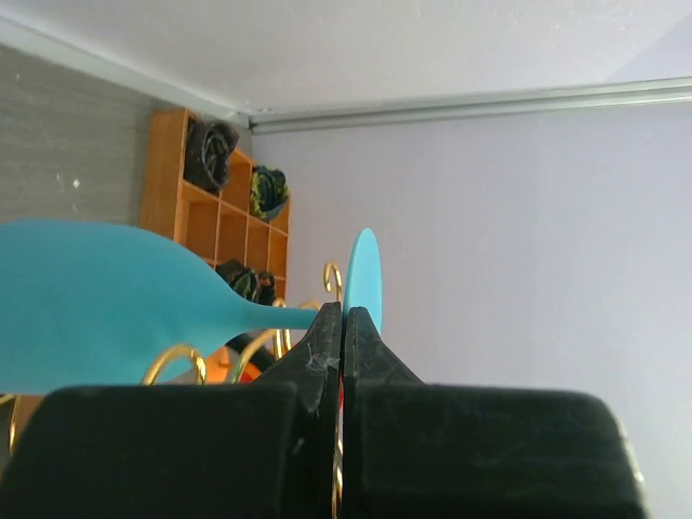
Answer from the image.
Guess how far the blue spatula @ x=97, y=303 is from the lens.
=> 16.4 centimeters.
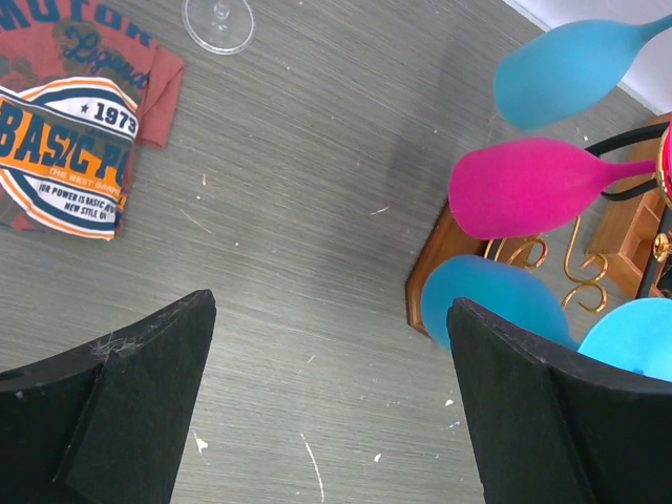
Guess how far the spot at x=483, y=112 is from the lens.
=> 51.2 centimeters.
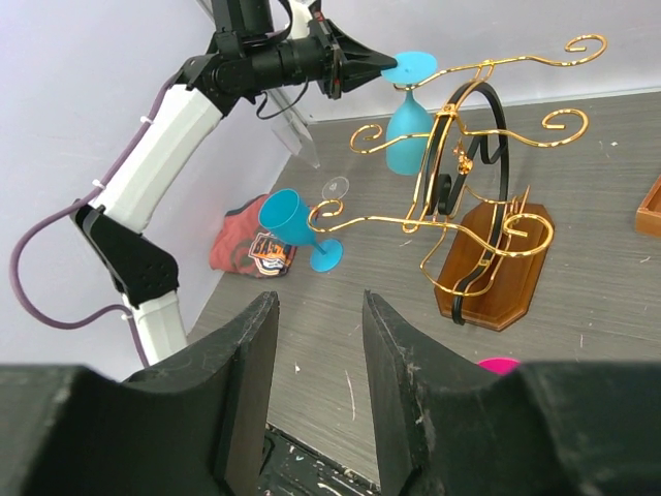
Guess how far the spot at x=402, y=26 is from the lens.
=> 75.7 centimeters.
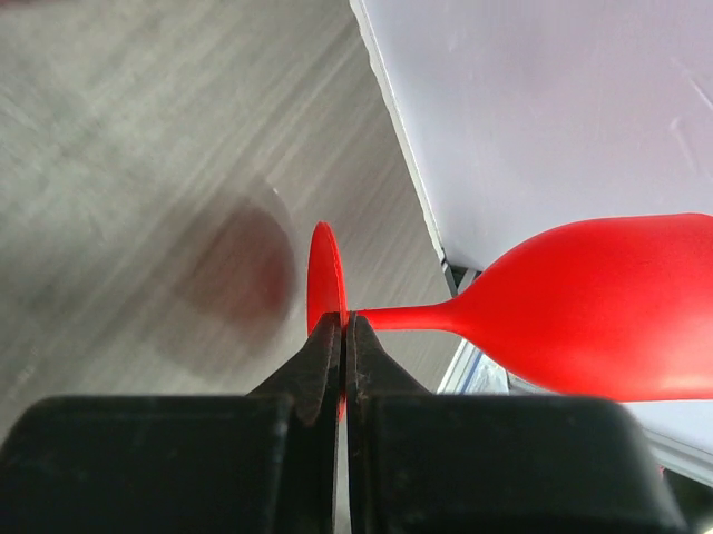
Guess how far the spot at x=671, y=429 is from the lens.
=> 48.5 centimeters.
